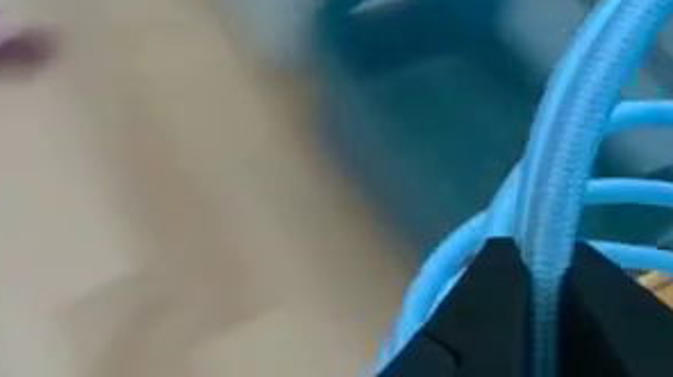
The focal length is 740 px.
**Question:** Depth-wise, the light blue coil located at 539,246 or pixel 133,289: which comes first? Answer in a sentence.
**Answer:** The closer one is the light blue coil located at 539,246.

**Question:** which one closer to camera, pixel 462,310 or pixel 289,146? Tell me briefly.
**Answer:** pixel 462,310

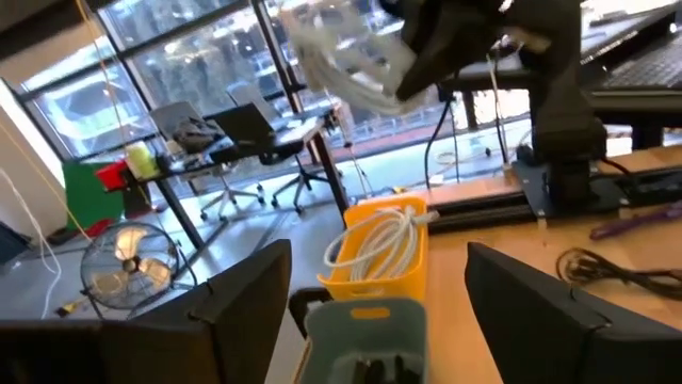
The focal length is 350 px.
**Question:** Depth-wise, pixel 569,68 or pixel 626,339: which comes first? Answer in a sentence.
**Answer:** The closer one is pixel 626,339.

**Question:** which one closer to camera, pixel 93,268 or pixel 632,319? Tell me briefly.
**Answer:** pixel 632,319

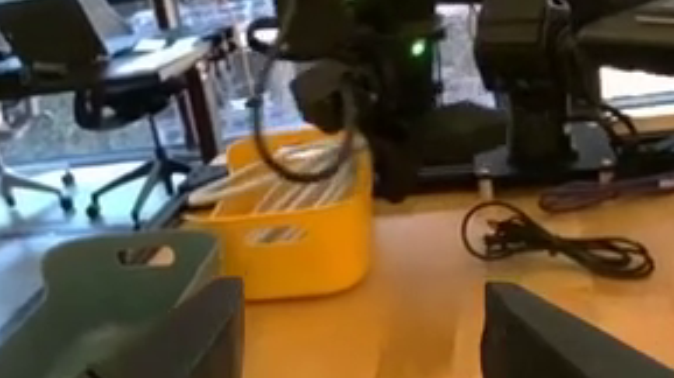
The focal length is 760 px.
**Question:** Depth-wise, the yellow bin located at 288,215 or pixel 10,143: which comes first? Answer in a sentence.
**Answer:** The closer one is the yellow bin located at 288,215.

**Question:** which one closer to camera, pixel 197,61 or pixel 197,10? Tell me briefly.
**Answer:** pixel 197,61

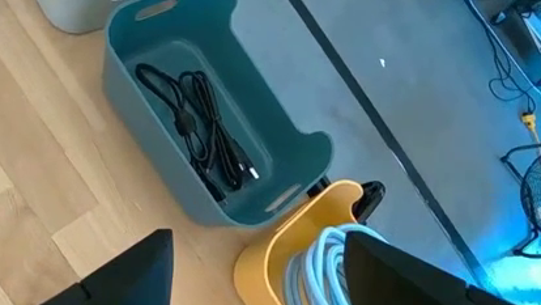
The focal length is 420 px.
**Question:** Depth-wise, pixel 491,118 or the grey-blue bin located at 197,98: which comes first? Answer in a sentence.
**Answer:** The closer one is the grey-blue bin located at 197,98.

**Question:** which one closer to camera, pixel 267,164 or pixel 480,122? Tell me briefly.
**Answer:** pixel 267,164

